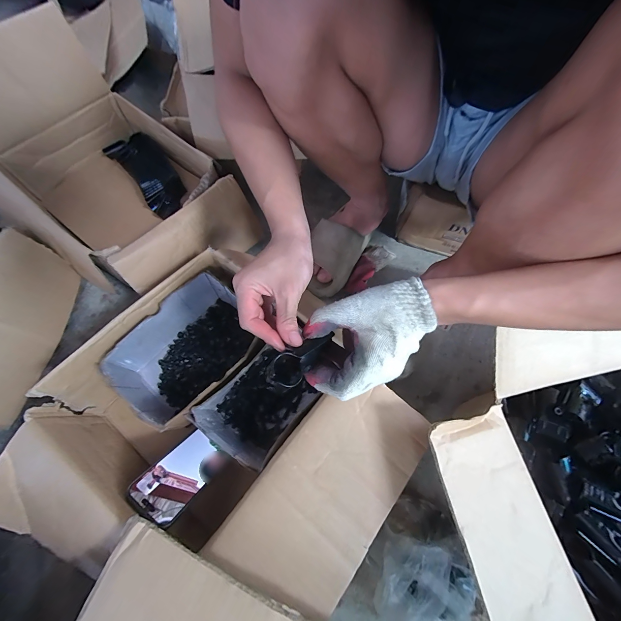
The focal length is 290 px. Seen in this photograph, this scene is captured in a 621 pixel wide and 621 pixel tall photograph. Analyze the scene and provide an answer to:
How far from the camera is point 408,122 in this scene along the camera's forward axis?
354mm

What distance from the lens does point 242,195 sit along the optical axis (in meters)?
0.542

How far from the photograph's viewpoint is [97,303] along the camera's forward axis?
1.860ft

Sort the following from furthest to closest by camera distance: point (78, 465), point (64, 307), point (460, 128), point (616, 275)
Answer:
point (64, 307)
point (460, 128)
point (78, 465)
point (616, 275)

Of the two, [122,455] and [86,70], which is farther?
[86,70]

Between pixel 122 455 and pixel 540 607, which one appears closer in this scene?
pixel 540 607

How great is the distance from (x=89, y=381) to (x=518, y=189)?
590mm

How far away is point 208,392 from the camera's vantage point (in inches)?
15.85

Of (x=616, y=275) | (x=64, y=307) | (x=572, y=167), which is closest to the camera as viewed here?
(x=572, y=167)

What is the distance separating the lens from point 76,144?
615mm

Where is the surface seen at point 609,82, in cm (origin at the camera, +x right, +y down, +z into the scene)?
(18.2, -13.9, 17.4)

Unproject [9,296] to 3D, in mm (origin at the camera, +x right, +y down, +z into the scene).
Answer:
(-491, -24, 465)

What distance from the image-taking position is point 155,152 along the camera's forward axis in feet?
2.066

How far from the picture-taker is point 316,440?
344 millimetres

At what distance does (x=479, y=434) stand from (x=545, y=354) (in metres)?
0.144

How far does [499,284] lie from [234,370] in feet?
1.117

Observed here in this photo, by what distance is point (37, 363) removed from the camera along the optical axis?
19.74 inches

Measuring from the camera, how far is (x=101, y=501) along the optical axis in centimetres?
32.1

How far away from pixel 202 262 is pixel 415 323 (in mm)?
346

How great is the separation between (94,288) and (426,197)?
2.203 feet

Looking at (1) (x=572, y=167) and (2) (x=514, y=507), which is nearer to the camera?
(1) (x=572, y=167)

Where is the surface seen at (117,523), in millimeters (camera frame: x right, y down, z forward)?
(-211, 234, 313)

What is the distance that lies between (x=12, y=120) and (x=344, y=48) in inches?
25.46
